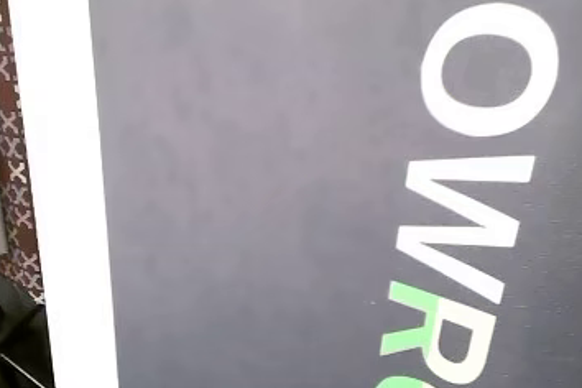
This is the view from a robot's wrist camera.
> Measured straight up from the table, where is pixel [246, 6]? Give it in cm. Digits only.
0.0
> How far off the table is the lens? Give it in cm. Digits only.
19.1
